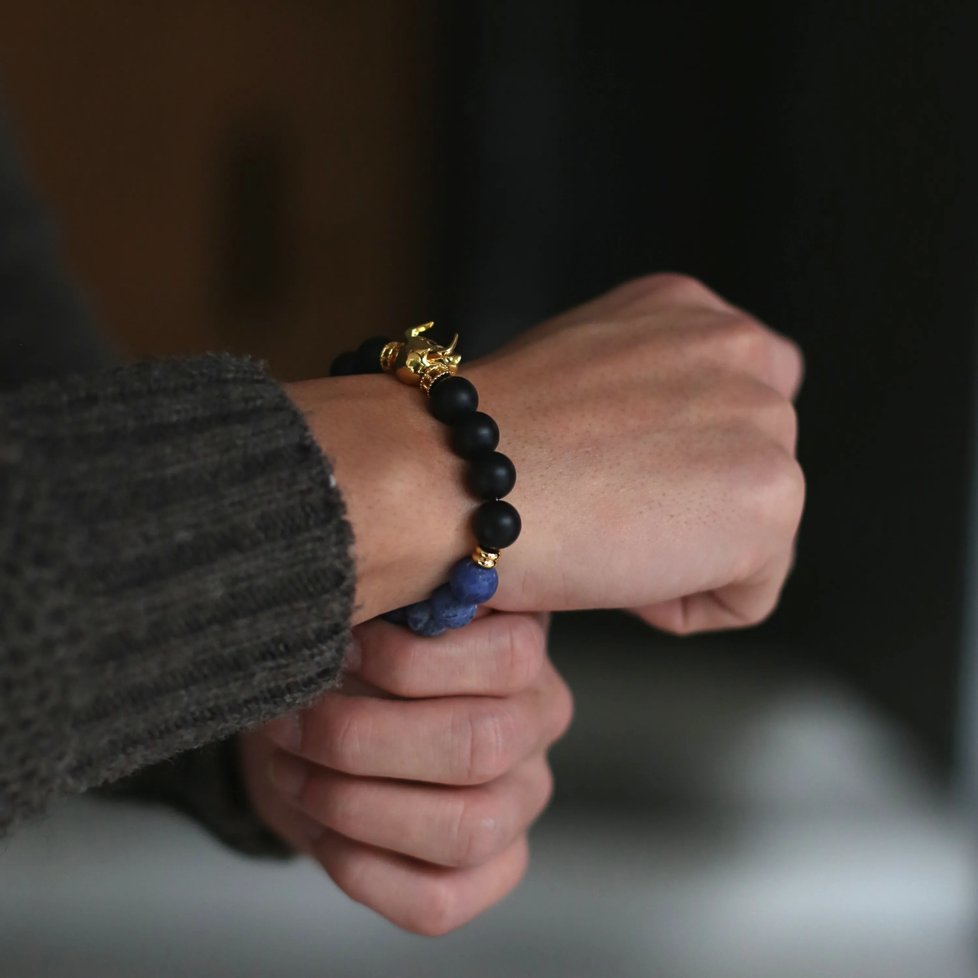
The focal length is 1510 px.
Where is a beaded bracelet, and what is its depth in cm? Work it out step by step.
Location: (467, 446)
Edge pixels: (418, 326), (473, 616)
Size in the image = sqrt((473 - 418)**2 + (616 - 326)**2) = 295 px
Physical size ~ 6.2 cm
Depth = focal length * physical size / size in the image = 1510 * 6.2 / 295 = 31.7 cm
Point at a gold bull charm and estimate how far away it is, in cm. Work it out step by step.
Location: (420, 358)
Edge pixels: (380, 358), (461, 358)
Size in the image = 461 - 380 = 81 px
Physical size ~ 1.7 cm
Depth = focal length * physical size / size in the image = 1510 * 1.7 / 81 = 31.7 cm
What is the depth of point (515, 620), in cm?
33.9
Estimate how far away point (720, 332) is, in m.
0.370
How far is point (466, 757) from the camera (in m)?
0.336
